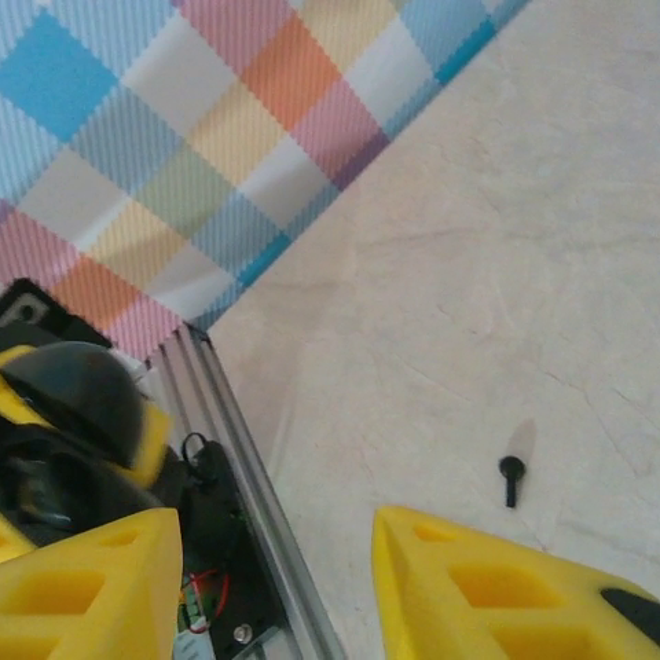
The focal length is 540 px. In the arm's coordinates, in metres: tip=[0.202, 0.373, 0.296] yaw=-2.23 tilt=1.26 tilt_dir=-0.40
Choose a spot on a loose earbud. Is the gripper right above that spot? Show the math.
Loose earbud: pixel (509, 476)
Where the gripper would land: below the picture
Gap right in the picture ≈ -0.022 m
Gap up in the picture ≈ 0.120 m
Picture right, in the arm's axes = (cos(yaw), sin(yaw)) = (cos(-2.23), sin(-2.23)) = (-0.612, -0.790)
Picture up, in the arm's axes = (-sin(yaw), cos(yaw)) = (0.790, -0.612)
Move = gap right × picture right + gap up × picture up = -0.022 × (-0.612, -0.790) + 0.120 × (0.790, -0.612) = (0.108, -0.056) m
New position = tip + move = (0.202, 0.373) + (0.108, -0.056) = (0.310, 0.317) m
Distance to move = √(0.108² + (-0.056)²) = 0.122 m
Lined up (within 0.02 m)? 0.122 ≥ 0.02, so no
